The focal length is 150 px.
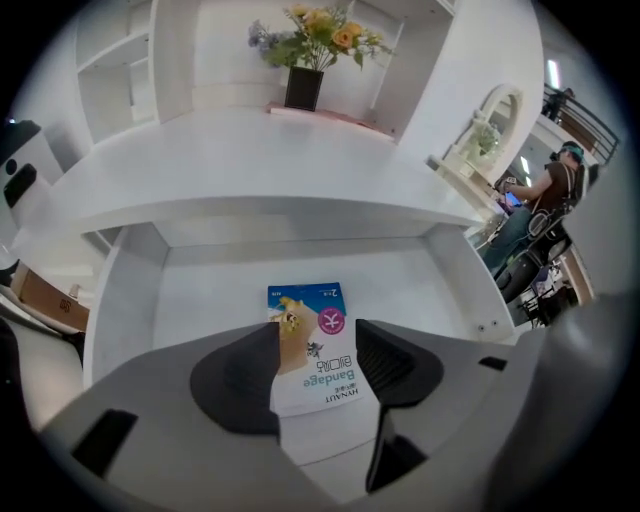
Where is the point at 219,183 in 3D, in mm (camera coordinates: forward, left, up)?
(98, 77, 54)

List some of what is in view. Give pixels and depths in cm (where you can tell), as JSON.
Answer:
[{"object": "small bandage box", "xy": [305, 305], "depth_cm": 16.2}, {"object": "open white desk drawer", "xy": [201, 291], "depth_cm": 15.6}, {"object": "flower vase", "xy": [305, 85]}]

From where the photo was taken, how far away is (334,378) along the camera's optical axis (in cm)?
12.6

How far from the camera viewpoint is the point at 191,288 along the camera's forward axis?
0.154 meters

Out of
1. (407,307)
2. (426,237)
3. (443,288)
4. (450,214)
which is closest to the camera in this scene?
(450,214)

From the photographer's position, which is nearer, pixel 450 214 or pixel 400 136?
pixel 450 214

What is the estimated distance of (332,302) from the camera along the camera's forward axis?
6.67 inches

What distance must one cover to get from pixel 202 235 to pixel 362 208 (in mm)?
200

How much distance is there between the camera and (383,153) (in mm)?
262

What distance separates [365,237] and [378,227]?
3.0cm

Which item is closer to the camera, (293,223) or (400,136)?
(293,223)

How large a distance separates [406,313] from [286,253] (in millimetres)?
203

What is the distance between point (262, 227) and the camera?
18.8 centimetres

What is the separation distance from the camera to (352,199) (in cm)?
12.3

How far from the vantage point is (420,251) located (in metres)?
0.295

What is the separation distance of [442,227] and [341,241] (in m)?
0.253

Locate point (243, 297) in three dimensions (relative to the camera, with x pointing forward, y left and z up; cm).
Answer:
(16.7, 9.1, -5.3)

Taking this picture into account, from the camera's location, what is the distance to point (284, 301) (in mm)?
159
